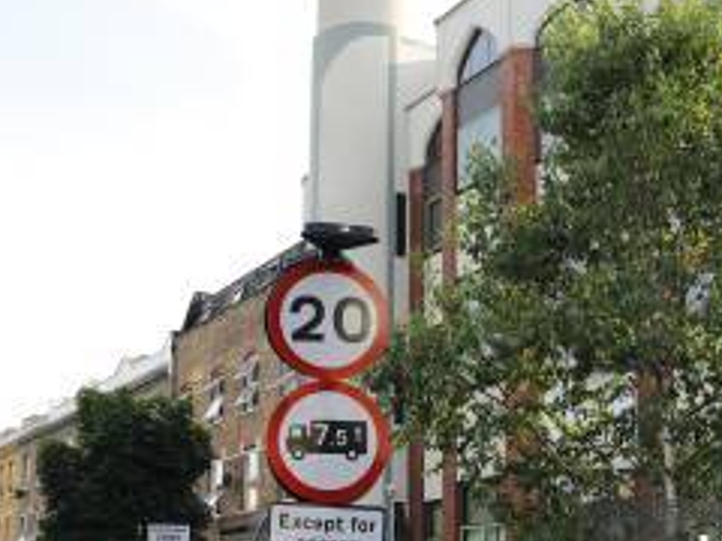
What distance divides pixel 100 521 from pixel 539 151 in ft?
64.6

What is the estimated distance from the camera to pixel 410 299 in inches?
1324

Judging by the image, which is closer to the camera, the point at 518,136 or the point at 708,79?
the point at 708,79

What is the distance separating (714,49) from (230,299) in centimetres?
3384

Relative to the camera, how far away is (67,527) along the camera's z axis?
39223mm

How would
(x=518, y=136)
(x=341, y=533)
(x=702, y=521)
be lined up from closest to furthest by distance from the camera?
(x=341, y=533) < (x=702, y=521) < (x=518, y=136)

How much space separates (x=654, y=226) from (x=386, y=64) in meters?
20.1

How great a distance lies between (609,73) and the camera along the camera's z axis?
17106 mm

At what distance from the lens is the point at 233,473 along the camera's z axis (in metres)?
44.8

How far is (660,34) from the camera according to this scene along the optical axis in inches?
664

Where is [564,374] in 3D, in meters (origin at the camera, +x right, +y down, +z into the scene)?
(2.58, 1.32, 17.01)

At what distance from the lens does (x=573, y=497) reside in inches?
662

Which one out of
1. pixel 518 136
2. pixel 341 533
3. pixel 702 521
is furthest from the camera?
pixel 518 136

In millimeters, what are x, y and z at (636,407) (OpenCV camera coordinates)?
(3510, 1741, 16980)

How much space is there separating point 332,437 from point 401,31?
101ft

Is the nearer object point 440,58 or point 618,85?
point 618,85

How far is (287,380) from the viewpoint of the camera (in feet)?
139

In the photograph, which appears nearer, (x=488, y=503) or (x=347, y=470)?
(x=347, y=470)

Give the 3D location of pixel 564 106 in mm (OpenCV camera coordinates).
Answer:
(2600, -2083, 17367)

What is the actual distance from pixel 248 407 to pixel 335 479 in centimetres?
3909

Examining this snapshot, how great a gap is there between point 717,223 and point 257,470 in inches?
1110

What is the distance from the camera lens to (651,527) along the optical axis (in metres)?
15.8

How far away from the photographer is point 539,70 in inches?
1144
